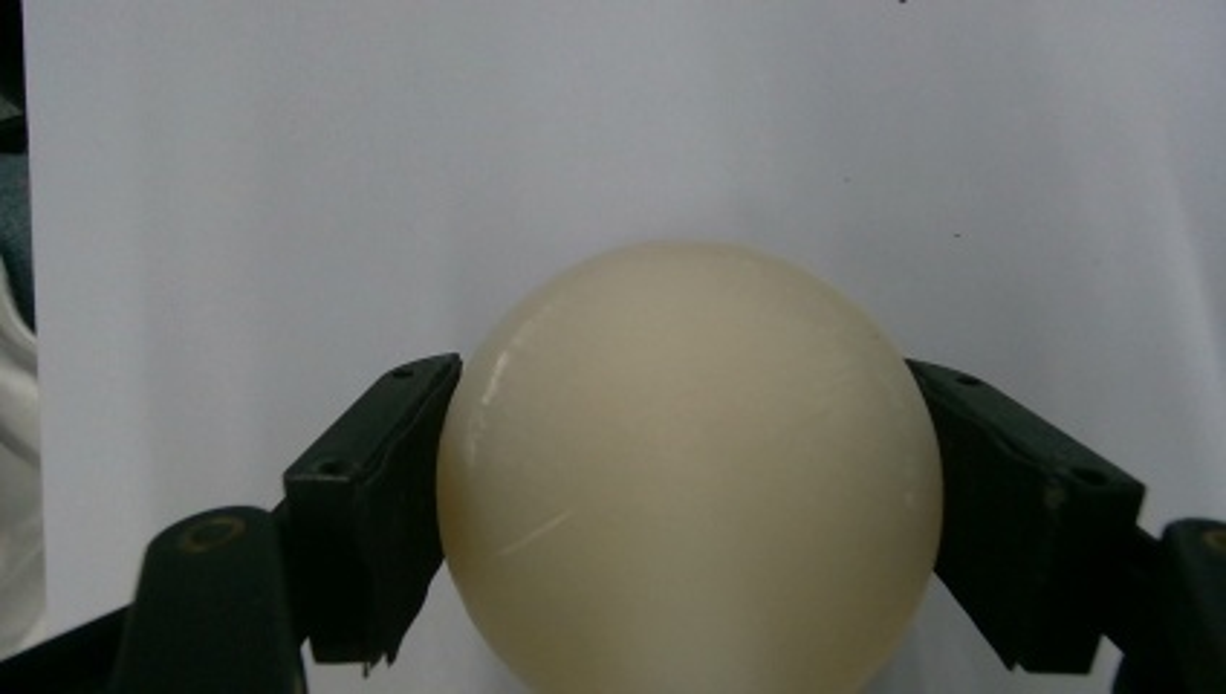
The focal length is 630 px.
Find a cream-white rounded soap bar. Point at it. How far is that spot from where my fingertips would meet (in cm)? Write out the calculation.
Where the fingertips would meet: pixel (661, 395), depth ≈ 11.2 cm
Cream-white rounded soap bar: pixel (692, 467), depth ≈ 6.9 cm
Forward = object depth - fingertip depth = 6.9 - 11.2 = -4.3 cm
Right of the fingertips ≈ 0.0 cm
Down from the fingertips ≈ 0.5 cm
Total distance = √(forward² + right² + down²) = √((-4.3)² + 0.0² + 0.5²) = 4.3 cm
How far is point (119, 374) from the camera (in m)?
0.116
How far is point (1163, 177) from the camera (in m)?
0.110
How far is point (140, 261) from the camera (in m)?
0.119
